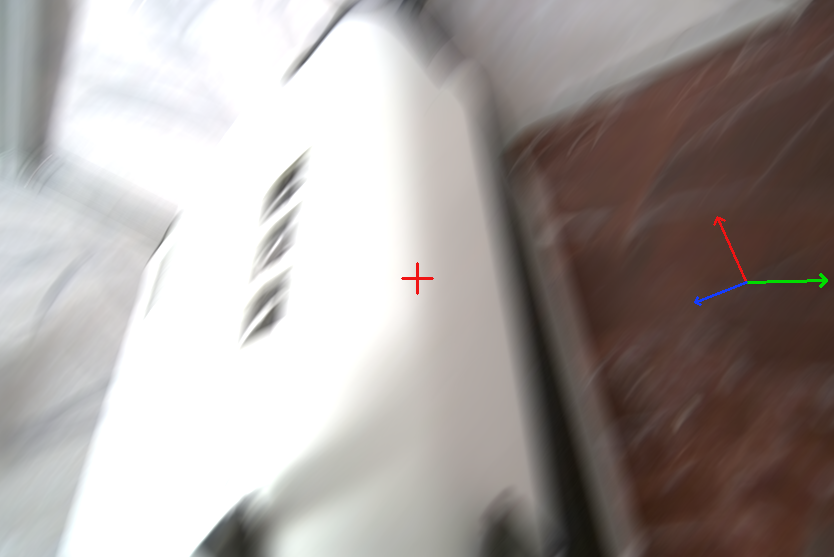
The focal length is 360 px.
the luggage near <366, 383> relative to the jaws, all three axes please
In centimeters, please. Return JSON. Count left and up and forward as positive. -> {"left_cm": -0.1, "up_cm": 3.0, "forward_cm": 1.7}
